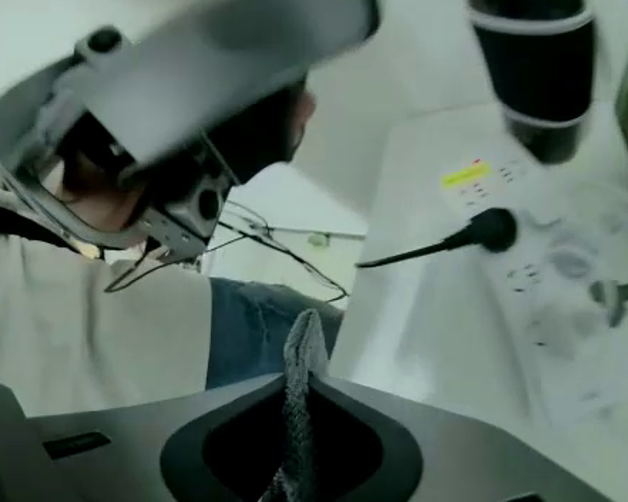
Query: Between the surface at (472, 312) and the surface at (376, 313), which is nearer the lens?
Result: surface at (472, 312)
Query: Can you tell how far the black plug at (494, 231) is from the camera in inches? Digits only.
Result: 4.2
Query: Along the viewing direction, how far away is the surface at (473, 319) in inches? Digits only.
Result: 5.2
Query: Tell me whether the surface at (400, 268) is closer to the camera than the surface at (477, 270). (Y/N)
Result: N
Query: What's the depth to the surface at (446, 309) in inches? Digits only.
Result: 5.8
